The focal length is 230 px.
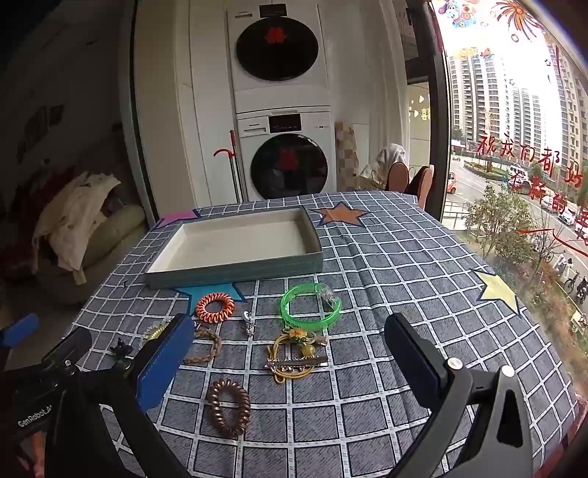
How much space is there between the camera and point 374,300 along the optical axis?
0.273 m

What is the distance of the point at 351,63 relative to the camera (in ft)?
3.597

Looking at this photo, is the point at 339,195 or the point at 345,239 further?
the point at 339,195

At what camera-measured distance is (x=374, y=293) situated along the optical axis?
0.284 meters

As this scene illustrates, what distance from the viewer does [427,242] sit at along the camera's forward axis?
1.243 feet

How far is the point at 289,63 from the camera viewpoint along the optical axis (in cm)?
100.9

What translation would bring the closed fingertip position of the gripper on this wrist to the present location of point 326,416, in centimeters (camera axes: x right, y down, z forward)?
(3.3, 10.7, 2.8)

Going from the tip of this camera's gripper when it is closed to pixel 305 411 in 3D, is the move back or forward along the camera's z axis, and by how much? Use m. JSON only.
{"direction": "forward", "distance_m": 0.033}

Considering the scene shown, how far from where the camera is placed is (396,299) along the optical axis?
27.0cm

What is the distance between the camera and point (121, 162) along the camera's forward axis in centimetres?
105.8

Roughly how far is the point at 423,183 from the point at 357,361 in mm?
972

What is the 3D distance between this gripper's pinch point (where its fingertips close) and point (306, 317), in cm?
14.5

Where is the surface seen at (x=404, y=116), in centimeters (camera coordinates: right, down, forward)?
(64.7, -75.1, 97.3)

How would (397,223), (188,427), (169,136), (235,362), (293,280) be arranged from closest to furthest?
(188,427), (235,362), (293,280), (397,223), (169,136)

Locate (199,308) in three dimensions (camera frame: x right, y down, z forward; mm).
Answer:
(-118, 76, 279)

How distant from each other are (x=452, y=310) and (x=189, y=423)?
330 millimetres

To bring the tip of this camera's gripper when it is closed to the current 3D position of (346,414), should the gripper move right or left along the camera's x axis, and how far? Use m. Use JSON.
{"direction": "right", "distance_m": 0.050}

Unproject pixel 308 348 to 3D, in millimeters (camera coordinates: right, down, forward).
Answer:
(21, 99, 216)

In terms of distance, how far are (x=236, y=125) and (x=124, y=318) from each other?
50.91 inches

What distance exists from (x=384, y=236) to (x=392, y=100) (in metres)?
1.042

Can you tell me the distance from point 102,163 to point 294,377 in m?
1.741

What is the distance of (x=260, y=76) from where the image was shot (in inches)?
41.31

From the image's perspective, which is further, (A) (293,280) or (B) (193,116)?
(B) (193,116)

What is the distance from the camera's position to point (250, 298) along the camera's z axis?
303 millimetres

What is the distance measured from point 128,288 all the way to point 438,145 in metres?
1.354

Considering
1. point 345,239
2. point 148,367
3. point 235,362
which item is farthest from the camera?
point 345,239

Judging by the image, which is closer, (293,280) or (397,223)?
(293,280)
